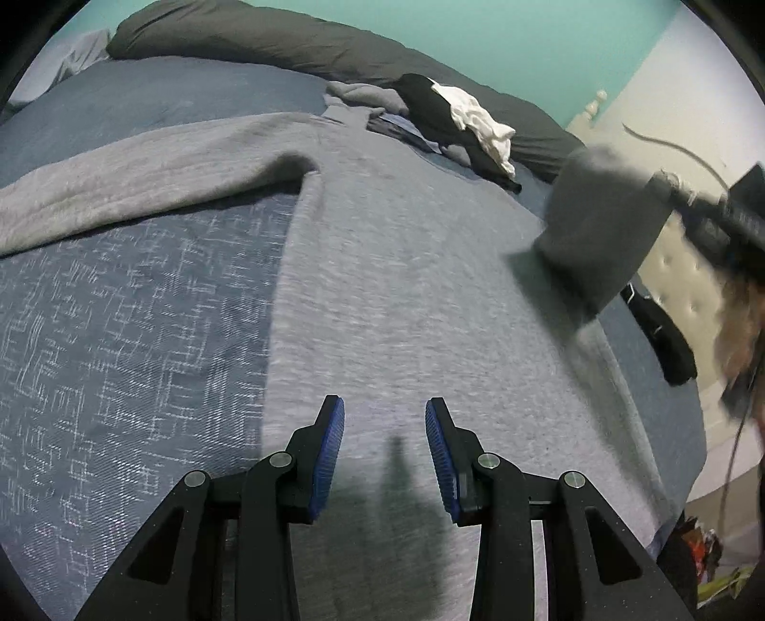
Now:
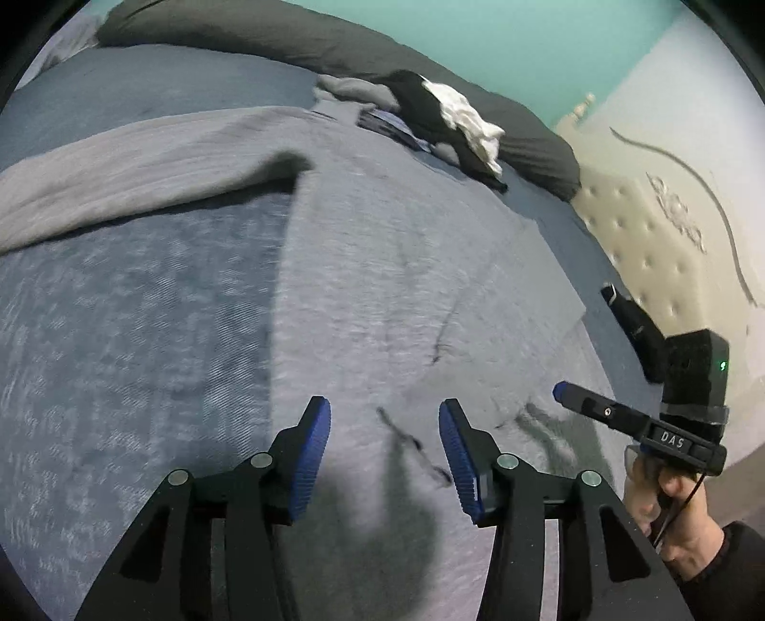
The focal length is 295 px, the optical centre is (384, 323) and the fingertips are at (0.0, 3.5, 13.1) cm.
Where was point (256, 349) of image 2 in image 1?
[256, 338]
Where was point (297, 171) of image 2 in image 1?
[303, 173]
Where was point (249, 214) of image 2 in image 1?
[255, 214]
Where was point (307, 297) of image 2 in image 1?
[308, 290]
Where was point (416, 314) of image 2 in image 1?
[417, 307]
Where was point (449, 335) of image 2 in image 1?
[452, 329]
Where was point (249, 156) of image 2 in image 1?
[256, 160]
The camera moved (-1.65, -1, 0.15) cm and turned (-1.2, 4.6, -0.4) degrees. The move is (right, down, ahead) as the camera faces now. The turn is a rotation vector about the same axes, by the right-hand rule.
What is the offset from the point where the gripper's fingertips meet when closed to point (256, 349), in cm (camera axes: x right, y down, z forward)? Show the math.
Same point in image 1: (256, 338)
Lens distortion: small
With the camera's turn undone = (256, 338) rotated by (1.2, -4.6, 0.4) degrees = (227, 331)
Disparity in x = 227 - 256 = -29 px
Pixels from centre = 227 - 384 = -157 px
Depth = (focal length · move right - pixels from centre · move ahead) / disparity = (295 · (-1.65) - (-157) · 0.15) / (-29) = (-486.75 - (-23.55)) / (-29) = -463.2 / (-29) = 16.0 cm
Right of the camera ≈ -7.5 cm
Down from the camera ≈ 1.5 cm
From the fingertips = (right, down, depth) - fingertips = (-7.5, 1.5, 16.0) - (0.0, 3.5, 13.1) = (-7.5, -2.0, 2.9) cm
Between the fingers? no
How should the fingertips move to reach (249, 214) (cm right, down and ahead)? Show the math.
Same point in image 1: (255, 214)
Lens distortion: noticeable, but triangulation still works here
With the camera's turn undone = (255, 214) rotated by (1.2, -4.6, 0.4) degrees = (225, 201)
Disparity in x = 225 - 249 = -24 px
Pixels from centre = 225 - 384 = -159 px
Depth = (focal length · move right - pixels from centre · move ahead) / disparity = (295 · (-1.65) - (-159) · 0.15) / (-24) = (-486.75 - (-23.85)) / (-24) = -462.9 / (-24) = 19.3 cm
Right of the camera ≈ -10.1 cm
Down from the camera ≈ -8.2 cm
From the fingertips = (right, down, depth) - fingertips = (-10.1, -8.2, 19.3) - (0.0, 3.5, 13.1) = (-10.1, -11.7, 6.2) cm
Between the fingers? no
